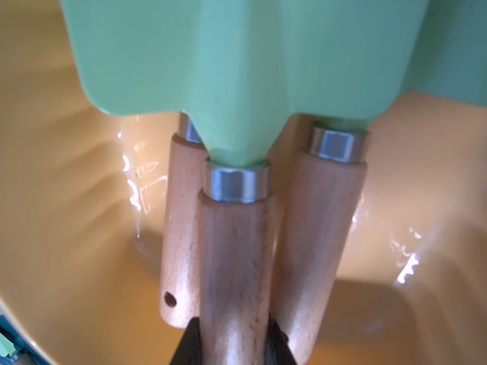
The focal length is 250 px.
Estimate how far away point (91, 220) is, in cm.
11.0
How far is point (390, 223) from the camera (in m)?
0.095
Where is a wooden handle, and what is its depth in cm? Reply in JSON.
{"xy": [236, 226], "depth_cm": 6.2}
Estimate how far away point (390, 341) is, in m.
0.109
